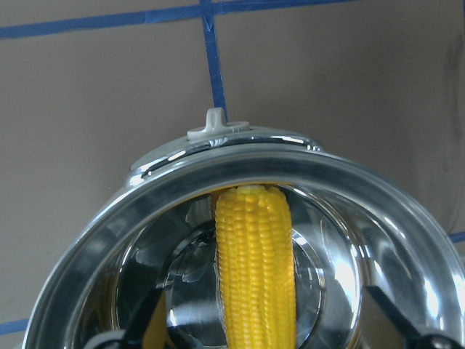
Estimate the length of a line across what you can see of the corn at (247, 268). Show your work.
Actual span ~ 4.9 cm
Endpoints: (219, 270), (293, 265)
Span in the image = sqrt((293 - 219)**2 + (270 - 265)**2) = 74 px
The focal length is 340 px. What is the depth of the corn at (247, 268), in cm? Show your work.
Depth = focal length * actual span / span in the image = 340 * 4.9 / 74 = 22.5 cm
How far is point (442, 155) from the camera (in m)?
0.317
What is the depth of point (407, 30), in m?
0.301
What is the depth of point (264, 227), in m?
0.206
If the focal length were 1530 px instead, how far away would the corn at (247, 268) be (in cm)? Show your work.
Depth = focal length * actual span / span in the image = 1530 * 4.9 / 74 = 101.3 cm
